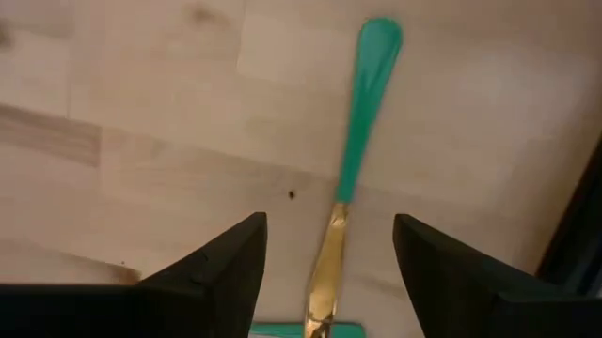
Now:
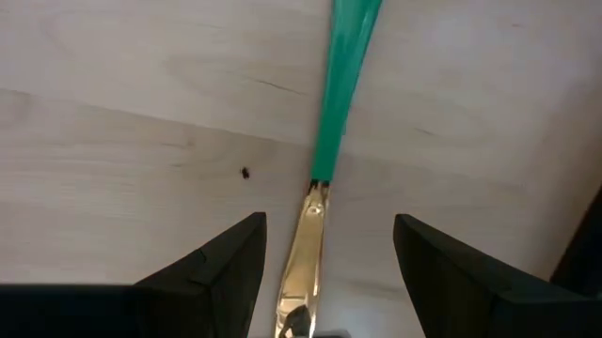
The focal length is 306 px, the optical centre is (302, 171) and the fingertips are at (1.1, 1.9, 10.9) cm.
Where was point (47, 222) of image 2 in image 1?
[161, 220]
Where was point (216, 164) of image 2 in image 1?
[272, 188]
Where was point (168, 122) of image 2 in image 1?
[244, 159]
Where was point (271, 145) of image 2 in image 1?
[309, 176]
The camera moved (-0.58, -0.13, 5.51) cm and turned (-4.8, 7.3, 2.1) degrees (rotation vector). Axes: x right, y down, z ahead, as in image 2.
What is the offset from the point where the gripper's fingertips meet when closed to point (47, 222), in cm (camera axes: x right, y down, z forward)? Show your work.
Match in image 1: (161, 220)
Lens distortion: small
Corrected for the turn = (161, 220) rotated by (4.8, -7.3, -2.1) degrees = (114, 203)
Shift in x = 114 − 47 = 67 px
Pixels from centre = 114 − 302 = -188 px
Depth = (focal length × move right − pixels from centre × move ahead) / shift = (306 × (-0.58) − (-188) × 5.51) / 67 = (-177.48 − (-1035.88)) / 67 = 858.4 / 67 = 12.8 cm
Right of the camera ≈ -10.8 cm
Down from the camera ≈ 2.2 cm
From the fingertips = (right, down, depth) − fingertips = (-10.8, 2.2, 12.8) − (1.1, 1.9, 10.9) = (-11.9, 0.3, 1.9) cm
Would the fingertips close on that exact spot? no
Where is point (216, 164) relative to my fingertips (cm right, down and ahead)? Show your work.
Match in image 1: (272, 188)
Lens distortion: small
Corrected for the turn = (272, 188) rotated by (4.8, -7.3, -2.1) degrees = (232, 164)
Shift in x = 232 − 216 = 16 px
Pixels from centre = 232 − 302 = -70 px
Depth = (focal length × move right − pixels from centre × move ahead) / shift = (306 × (-0.58) − (-70) × 5.51) / 16 = (-177.48 − (-385.7)) / 16 = 208.22 / 16 = 13.0 cm
Right of the camera = (x − centre x) × depth / focal length = (216 − 302) × 13.0 / 306 = -3.7 cm
Down from the camera = (y − centre y) × depth / focal length = (164 − 171) × 13.0 / 306 = -0.3 cm
From the fingertips = (right, down, depth) − fingertips = (-3.7, -0.3, 13.0) − (1.1, 1.9, 10.9) = (-4.8, -2.2, 2.1) cm
Would the fingertips close on that exact spot? no
